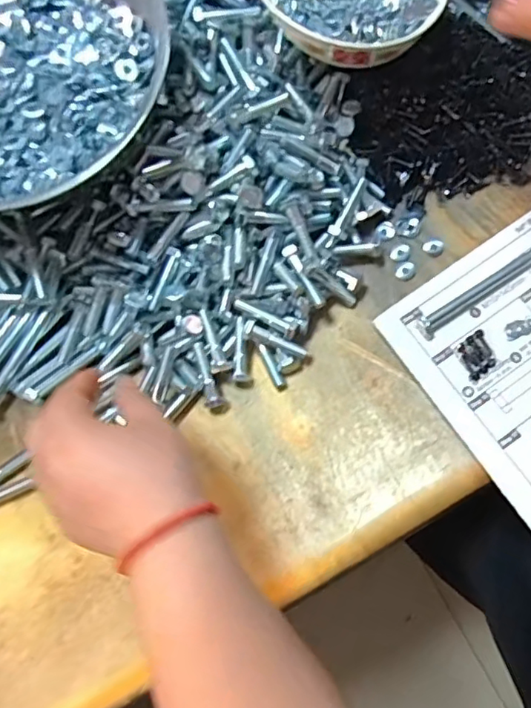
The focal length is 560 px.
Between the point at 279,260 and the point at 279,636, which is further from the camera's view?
the point at 279,260

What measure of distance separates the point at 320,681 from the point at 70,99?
425 mm

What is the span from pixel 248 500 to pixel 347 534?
8.1 cm

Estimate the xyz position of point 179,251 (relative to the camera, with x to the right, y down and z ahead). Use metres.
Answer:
(-0.054, -0.077, 0.466)

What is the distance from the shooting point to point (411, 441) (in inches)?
15.99

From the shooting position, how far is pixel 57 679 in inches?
17.09

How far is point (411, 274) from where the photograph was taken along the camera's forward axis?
0.449 metres

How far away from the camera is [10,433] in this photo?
1.668ft

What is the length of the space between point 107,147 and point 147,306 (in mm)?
116

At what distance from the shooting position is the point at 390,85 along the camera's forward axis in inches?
17.49

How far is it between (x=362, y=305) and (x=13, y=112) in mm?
278

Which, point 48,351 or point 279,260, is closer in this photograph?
point 279,260

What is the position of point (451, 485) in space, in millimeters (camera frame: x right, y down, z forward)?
(140, 97, 384)

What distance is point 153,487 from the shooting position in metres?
0.324

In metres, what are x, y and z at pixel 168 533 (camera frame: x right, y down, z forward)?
(-0.044, 0.097, 0.315)

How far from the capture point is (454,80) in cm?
43.1

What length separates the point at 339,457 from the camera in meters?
0.418

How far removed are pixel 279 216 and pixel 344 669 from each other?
85.3 cm

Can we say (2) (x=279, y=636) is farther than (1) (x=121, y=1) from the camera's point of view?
No

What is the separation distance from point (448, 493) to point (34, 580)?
31.4 centimetres

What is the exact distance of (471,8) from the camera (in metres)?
0.454

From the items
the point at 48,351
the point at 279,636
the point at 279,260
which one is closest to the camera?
the point at 279,636

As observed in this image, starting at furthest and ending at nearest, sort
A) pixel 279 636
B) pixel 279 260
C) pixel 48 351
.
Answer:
pixel 48 351
pixel 279 260
pixel 279 636
